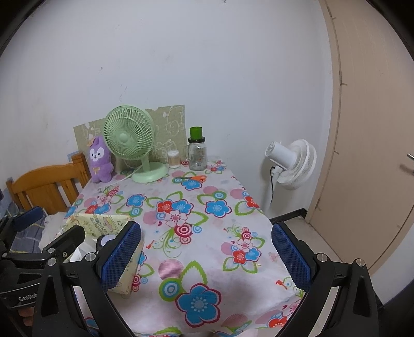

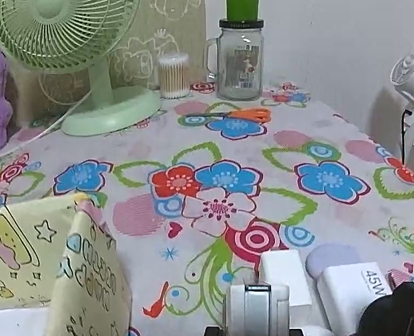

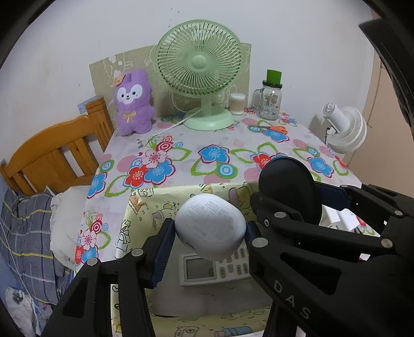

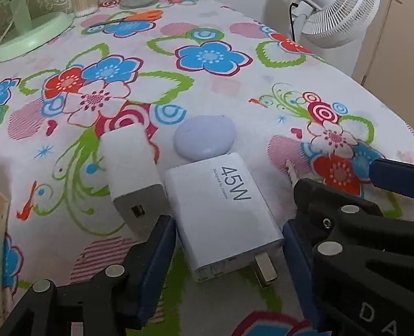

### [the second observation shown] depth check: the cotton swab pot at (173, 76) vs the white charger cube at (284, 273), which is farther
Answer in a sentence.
The cotton swab pot is deeper.

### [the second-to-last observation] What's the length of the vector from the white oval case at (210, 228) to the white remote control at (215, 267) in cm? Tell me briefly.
Looks like 9.7 cm.

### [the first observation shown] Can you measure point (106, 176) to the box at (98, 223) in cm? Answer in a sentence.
They're about 39.8 cm apart.

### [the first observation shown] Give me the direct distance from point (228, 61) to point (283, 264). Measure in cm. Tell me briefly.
Somewhere around 82.7 cm.

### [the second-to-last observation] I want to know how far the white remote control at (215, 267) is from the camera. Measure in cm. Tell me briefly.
17.1 cm, roughly.

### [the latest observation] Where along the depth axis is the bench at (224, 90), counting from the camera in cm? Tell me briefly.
22.1 cm, roughly.

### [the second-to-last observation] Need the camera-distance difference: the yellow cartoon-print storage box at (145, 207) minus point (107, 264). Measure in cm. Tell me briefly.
11.8 cm.

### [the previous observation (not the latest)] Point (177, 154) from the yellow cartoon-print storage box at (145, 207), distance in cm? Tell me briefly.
Estimated: 22.4 cm.

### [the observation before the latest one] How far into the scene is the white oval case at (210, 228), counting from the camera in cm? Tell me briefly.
Roughly 10.5 cm from the viewpoint.

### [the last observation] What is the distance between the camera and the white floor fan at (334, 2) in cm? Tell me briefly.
50.8 cm, roughly.

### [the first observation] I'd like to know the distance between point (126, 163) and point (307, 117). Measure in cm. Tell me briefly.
Around 113.5 cm.

